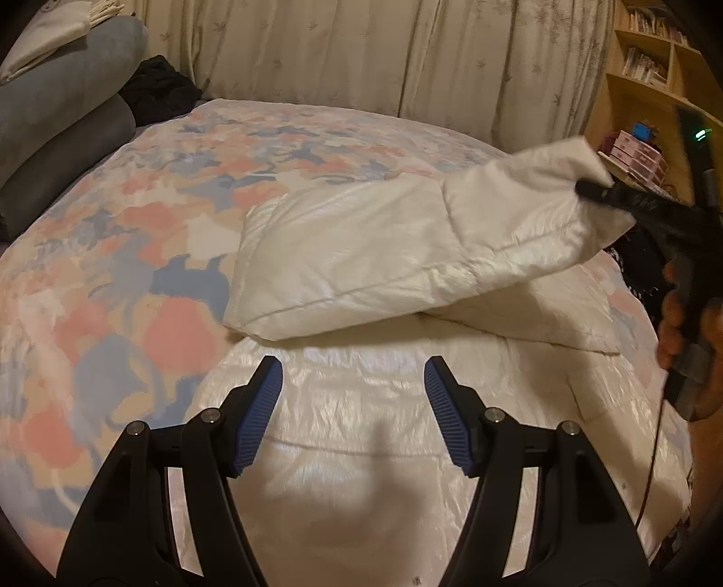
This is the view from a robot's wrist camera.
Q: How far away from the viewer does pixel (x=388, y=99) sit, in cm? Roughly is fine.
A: 123cm
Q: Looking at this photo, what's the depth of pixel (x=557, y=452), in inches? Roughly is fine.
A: 2in
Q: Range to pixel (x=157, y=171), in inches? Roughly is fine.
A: 19in
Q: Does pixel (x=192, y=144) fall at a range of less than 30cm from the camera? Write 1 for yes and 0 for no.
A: 0
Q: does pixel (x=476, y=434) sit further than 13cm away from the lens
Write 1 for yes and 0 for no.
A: 0
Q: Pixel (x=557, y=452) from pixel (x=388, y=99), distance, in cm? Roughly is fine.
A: 157cm
